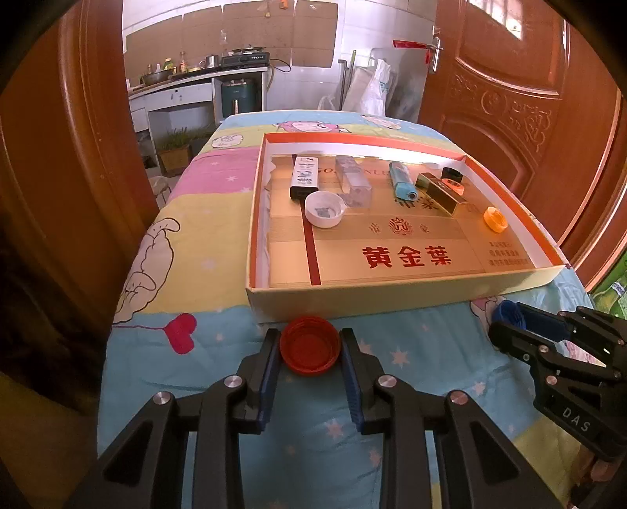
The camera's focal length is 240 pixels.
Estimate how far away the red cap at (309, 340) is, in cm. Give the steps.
Actual size ≈ 3.0 cm
Edge pixels: (309, 316), (309, 376)
Size in pixels = 376 - 316 = 60 px
Distance from the camera = focal length * actual size / size in pixels = 240 * 3.0 / 60 = 12.0 cm
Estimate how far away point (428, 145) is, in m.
0.271
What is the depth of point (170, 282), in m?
0.141
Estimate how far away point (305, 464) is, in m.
0.085
